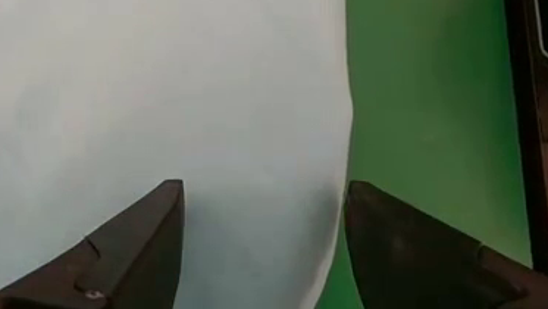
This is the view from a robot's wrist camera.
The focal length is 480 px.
Q1. I'd like the distance from the camera to point (375, 190). Measure in millimetres. No need to be exact. Digits only.
A1. 103

Q2. From where this photo was taken, how far away is point (481, 84) in millimetres? No need to be exact. Digits only.
A2. 152

Q3. Tell me how far into the scene point (437, 200) sits, measured from the camera. Measure in millimetres. No need to be exact. Digits only.
A3. 145

Q4. Range to point (448, 155) in millimetres? No need to be exact. Digits only.
A4. 147

